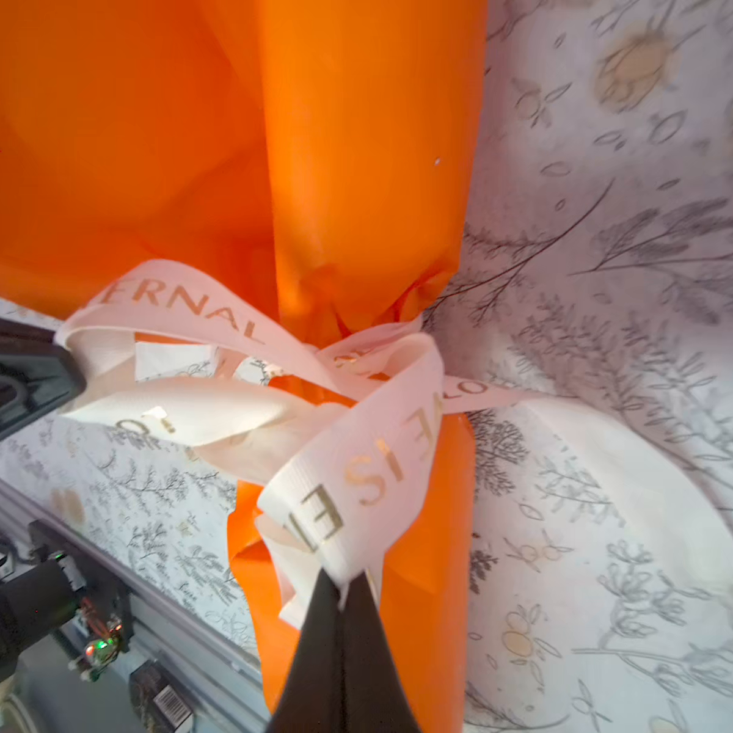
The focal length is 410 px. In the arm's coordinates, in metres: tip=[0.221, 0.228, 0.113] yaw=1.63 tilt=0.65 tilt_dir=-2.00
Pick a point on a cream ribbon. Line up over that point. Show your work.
Cream ribbon: pixel (340, 464)
Where the gripper would land: (410, 512)
Offset right in the image ≈ 0.001 m
Offset up in the image ≈ 0.029 m
Image right, in the arm's axes = (cos(yaw), sin(yaw)) = (cos(1.63), sin(1.63)) = (-0.059, 0.998)
Image up, in the arm's axes = (-sin(yaw), cos(yaw)) = (-0.998, -0.059)
Move = offset right × image right + offset up × image up = 0.001 × (-0.059, 0.998) + 0.029 × (-0.998, -0.059) = (-0.029, -0.001) m
Target = tip + move = (0.221, 0.228) + (-0.029, -0.001) = (0.192, 0.227) m
Distance to move = √((-0.029)² + (-0.001)²) = 0.029 m
Lined up already (within 0.02 m)? 0.029 ≥ 0.02, so no
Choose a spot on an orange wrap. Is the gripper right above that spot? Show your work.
Orange wrap: pixel (67, 141)
Where the gripper would land: (410, 512)
Offset right in the image ≈ -0.094 m
Offset up in the image ≈ 0.104 m
Image right, in the arm's axes = (cos(yaw), sin(yaw)) = (cos(1.63), sin(1.63)) = (-0.059, 0.998)
Image up, in the arm's axes = (-sin(yaw), cos(yaw)) = (-0.998, -0.059)
Move = offset right × image right + offset up × image up = -0.094 × (-0.059, 0.998) + 0.104 × (-0.998, -0.059) = (-0.098, -0.100) m
Target = tip + move = (0.221, 0.228) + (-0.098, -0.100) = (0.123, 0.128) m
Distance to move = √((-0.098)² + (-0.100)²) = 0.140 m
Lined up (within 0.02 m)? 0.140 ≥ 0.02, so no
